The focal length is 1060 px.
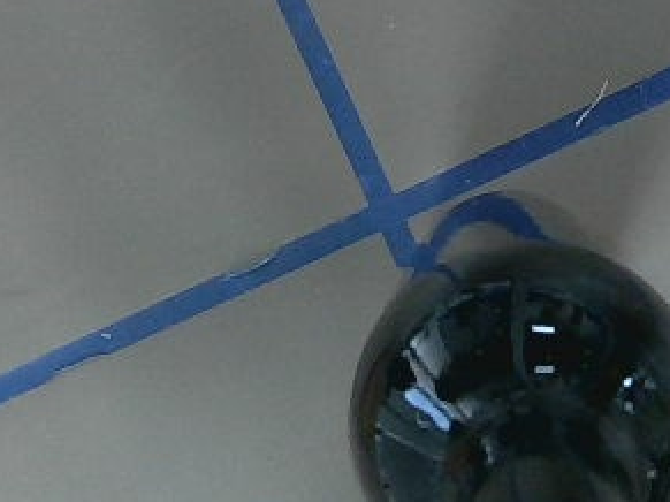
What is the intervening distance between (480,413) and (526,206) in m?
0.19

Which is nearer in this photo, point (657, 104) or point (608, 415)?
point (608, 415)

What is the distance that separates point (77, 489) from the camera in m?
0.43

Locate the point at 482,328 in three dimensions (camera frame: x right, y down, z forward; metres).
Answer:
(0.027, 0.014, 0.192)

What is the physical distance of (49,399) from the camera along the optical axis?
1.399 ft

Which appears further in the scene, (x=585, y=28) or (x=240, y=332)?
(x=240, y=332)

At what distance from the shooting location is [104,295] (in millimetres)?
414

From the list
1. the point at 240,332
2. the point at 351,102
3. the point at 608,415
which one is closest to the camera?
the point at 608,415

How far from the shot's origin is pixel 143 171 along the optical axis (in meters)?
0.40

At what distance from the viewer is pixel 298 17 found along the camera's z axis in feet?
1.24

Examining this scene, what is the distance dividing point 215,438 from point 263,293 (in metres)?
0.06

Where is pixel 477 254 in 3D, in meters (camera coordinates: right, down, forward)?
(0.028, 0.001, 0.210)

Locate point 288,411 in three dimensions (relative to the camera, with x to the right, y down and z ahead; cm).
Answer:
(-1.6, 5.9, 40.1)

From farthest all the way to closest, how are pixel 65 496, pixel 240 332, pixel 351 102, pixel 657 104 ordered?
pixel 65 496 → pixel 240 332 → pixel 351 102 → pixel 657 104

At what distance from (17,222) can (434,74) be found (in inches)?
6.61

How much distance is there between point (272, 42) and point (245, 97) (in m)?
0.02

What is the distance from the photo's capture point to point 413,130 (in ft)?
1.22

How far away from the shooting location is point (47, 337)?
423 mm

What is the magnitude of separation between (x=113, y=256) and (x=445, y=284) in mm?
229

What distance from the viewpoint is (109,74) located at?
0.40 metres

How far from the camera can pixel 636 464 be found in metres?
0.18

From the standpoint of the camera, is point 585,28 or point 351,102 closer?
point 585,28

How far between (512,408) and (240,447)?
24.1cm
